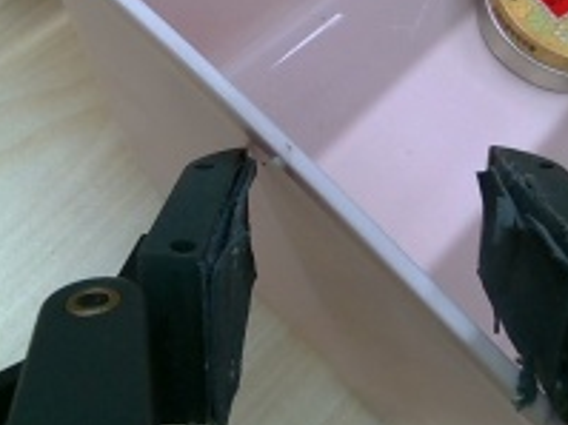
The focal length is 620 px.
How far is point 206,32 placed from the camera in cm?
22.3

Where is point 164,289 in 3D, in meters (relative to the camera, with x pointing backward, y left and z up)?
(-0.075, 0.014, -0.009)

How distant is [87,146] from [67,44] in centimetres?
4.5

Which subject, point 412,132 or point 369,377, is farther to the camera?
point 412,132

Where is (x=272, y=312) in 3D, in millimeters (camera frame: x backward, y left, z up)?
(-208, 4, -33)

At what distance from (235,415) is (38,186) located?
103 mm

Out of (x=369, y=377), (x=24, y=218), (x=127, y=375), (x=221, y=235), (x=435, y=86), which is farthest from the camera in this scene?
(x=435, y=86)

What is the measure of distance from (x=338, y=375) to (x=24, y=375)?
15.2 cm

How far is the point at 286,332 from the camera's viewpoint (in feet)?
0.677

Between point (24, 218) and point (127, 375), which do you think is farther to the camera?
point (24, 218)

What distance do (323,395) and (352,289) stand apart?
10.2 cm

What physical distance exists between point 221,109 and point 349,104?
0.143 m

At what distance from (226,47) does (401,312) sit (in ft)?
0.533

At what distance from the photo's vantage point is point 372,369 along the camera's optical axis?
16.2 centimetres

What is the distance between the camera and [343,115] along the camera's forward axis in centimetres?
23.1

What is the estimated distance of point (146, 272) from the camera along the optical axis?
0.075m

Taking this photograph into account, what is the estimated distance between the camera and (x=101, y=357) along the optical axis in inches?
2.47

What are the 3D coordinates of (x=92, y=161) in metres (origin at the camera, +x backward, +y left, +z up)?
(-0.224, 0.068, 0.019)

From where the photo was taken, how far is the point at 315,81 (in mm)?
235

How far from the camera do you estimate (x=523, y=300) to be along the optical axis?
0.089 meters

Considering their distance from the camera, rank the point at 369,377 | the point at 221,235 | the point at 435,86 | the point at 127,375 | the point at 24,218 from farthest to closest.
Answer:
the point at 435,86
the point at 24,218
the point at 369,377
the point at 221,235
the point at 127,375

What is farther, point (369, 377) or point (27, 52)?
point (27, 52)

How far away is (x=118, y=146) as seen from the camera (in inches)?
8.91
